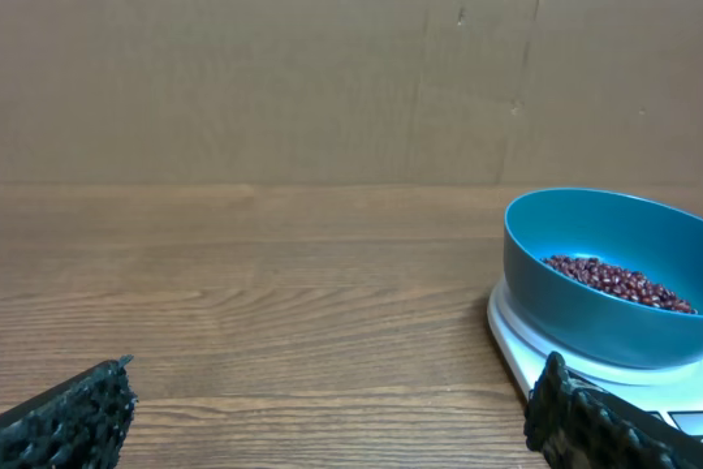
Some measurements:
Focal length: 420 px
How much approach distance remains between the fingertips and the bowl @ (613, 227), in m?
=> Approx. 0.258 metres
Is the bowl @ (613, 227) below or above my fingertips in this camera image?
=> Above
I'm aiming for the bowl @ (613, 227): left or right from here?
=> Right
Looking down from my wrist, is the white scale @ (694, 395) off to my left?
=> No
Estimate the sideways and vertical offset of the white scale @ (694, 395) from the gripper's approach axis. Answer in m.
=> Right by 0.236 metres; down by 0.144 metres
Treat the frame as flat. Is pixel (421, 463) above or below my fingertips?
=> Below
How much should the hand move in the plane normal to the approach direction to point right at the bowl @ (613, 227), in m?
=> Right by 0.238 metres; down by 0.080 metres
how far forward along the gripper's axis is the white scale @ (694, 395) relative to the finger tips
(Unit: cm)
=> Approx. 13.2 centimetres
